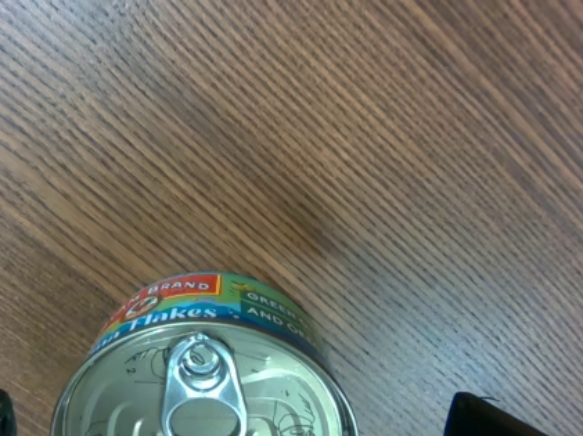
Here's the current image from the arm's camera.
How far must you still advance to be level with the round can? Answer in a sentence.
In the pointing direction, the distance still to close between the jaws and the round can is 0.4 inches.
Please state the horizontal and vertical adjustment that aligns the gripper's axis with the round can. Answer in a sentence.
The gripper is lined up with the round can once it moves 0.2 inches left and 0.4 inches down.
